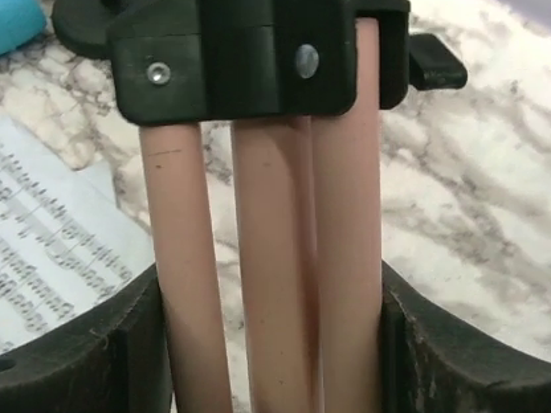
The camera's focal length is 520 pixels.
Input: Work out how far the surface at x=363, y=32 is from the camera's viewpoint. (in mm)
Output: ~102 millimetres
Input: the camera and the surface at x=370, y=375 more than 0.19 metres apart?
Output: No
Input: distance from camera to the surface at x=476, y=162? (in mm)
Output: ~394 millimetres
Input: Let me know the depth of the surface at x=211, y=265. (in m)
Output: ~0.123 metres
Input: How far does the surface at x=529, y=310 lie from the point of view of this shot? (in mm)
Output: ~329 millimetres
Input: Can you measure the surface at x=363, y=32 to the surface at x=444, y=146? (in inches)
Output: ~12.7 inches
